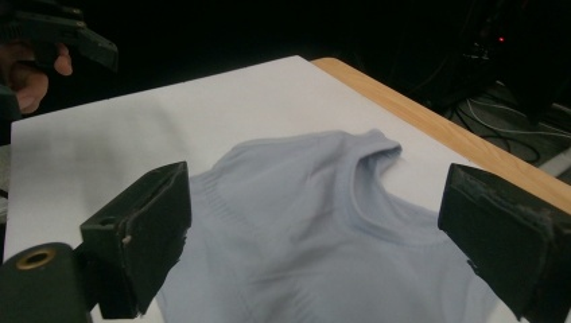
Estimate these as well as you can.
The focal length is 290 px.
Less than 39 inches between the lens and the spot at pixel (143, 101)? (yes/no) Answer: Yes
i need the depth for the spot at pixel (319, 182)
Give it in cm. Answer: Approximately 29.1 centimetres.
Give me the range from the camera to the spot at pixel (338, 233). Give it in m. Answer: Approximately 0.266 metres.
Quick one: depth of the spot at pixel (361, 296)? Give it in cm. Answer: Approximately 22.7 centimetres.
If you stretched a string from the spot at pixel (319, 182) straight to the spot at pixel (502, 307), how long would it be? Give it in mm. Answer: Around 186 millimetres.
